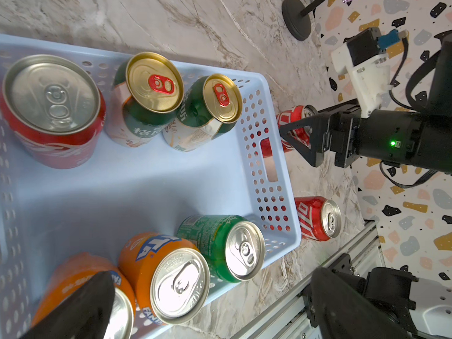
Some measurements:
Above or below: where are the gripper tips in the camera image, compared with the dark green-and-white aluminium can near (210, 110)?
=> Below.
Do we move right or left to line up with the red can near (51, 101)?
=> left
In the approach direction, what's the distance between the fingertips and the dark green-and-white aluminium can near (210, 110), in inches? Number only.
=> 5.8
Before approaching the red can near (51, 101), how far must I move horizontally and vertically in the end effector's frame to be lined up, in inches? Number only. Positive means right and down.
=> -4.3, -2.4
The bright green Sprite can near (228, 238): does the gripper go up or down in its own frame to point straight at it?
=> down
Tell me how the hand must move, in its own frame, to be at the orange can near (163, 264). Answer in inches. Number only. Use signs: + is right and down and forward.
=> -1.5, 2.1, 2.0
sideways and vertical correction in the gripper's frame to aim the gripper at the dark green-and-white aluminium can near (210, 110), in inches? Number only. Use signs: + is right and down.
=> -0.1, -1.5
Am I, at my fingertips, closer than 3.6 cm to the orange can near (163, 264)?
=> No.
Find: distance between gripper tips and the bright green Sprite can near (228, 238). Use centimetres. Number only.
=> 10.9
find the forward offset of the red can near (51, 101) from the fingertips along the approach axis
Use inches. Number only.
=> 3.2
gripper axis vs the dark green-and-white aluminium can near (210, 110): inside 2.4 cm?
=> No.
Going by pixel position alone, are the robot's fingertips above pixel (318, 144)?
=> No.
